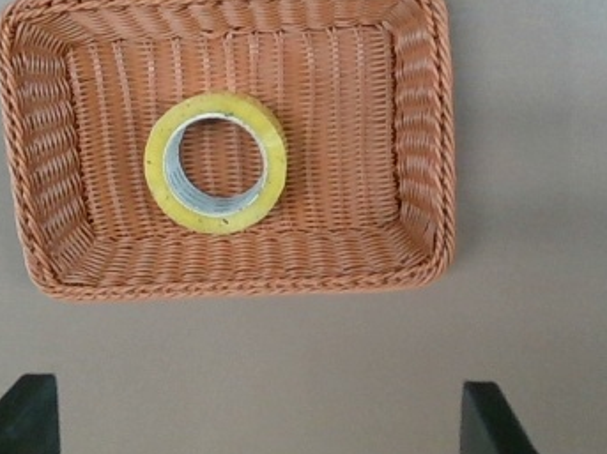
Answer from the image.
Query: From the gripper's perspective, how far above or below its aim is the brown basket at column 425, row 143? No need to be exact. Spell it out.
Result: Up: four centimetres.
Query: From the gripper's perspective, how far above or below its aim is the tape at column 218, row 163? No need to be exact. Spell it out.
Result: Up: two centimetres.
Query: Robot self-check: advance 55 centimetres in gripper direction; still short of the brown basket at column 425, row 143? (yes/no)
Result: No.
